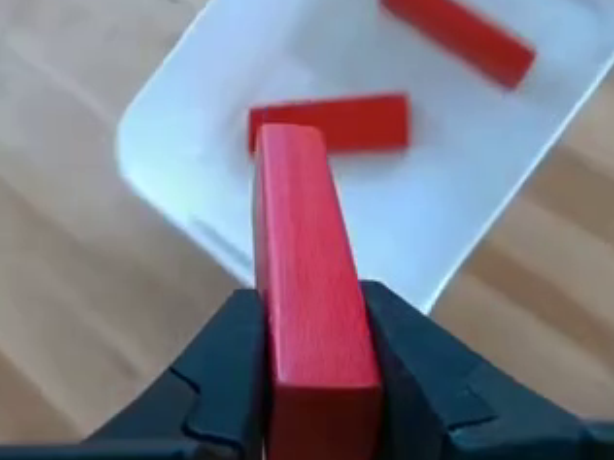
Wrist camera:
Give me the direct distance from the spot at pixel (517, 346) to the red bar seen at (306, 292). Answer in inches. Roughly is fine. Approx. 9 in
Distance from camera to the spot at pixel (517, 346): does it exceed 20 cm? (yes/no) Yes
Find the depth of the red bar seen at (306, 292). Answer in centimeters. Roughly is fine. Approx. 10 cm
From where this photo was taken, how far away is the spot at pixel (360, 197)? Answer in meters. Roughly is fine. Approx. 0.31 m
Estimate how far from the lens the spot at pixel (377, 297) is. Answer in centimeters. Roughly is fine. Approx. 10 cm
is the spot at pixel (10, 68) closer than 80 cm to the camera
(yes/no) Yes
